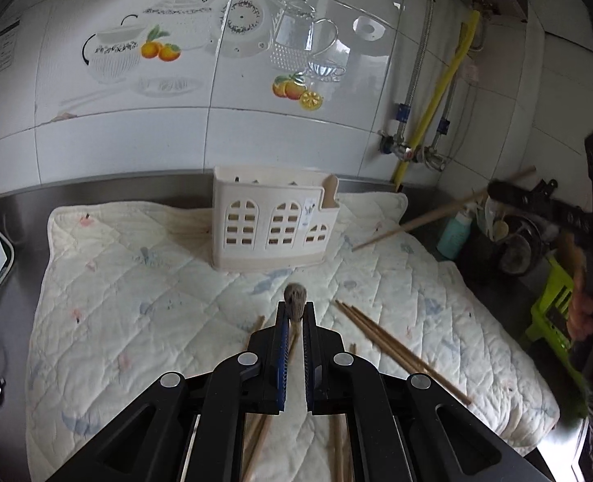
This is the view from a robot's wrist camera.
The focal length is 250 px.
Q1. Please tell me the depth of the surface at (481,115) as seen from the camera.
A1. 49.6 cm

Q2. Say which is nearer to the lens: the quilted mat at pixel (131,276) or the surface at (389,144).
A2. the quilted mat at pixel (131,276)

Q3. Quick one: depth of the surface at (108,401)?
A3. 16.0 cm

